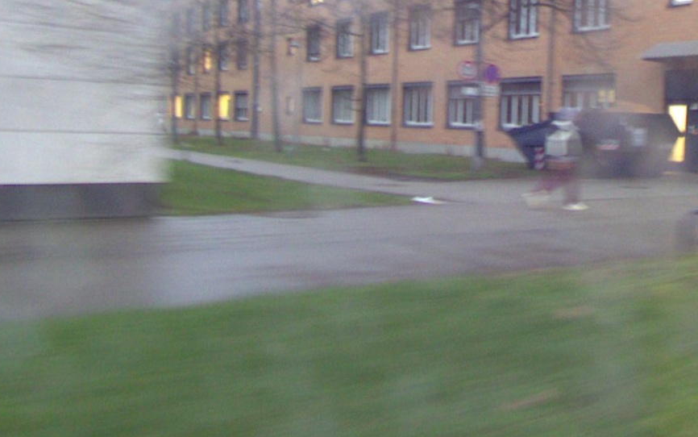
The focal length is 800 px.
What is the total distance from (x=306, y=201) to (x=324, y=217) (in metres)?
1.41

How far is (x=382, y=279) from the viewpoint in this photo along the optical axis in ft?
20.6

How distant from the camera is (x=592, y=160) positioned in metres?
21.5

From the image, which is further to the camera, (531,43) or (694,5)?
(531,43)

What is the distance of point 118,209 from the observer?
10451 millimetres

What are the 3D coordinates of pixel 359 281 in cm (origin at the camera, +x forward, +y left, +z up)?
(618, -10, -46)

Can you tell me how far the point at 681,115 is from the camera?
26049 millimetres

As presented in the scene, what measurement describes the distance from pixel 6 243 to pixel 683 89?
70.6 feet

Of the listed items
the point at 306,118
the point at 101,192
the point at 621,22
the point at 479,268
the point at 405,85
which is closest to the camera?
the point at 479,268

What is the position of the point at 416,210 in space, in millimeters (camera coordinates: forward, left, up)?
(11374, -979, 107)

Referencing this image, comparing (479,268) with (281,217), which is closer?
(479,268)

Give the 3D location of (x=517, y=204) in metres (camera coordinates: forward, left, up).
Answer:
(12.75, -2.73, 0.21)

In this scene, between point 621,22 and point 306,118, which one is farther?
point 306,118

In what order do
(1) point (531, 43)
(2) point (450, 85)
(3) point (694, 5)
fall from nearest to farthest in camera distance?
(3) point (694, 5) → (1) point (531, 43) → (2) point (450, 85)

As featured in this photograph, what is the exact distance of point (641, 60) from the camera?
25.5 metres

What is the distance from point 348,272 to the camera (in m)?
7.06

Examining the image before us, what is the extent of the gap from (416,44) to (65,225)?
30335 millimetres

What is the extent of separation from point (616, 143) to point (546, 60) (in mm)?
9483

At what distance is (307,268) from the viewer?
7234mm

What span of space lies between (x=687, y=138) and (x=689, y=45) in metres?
2.95

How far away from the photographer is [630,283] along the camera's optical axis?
6013 mm

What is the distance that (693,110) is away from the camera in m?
23.9

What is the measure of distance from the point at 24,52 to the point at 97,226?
2142 mm
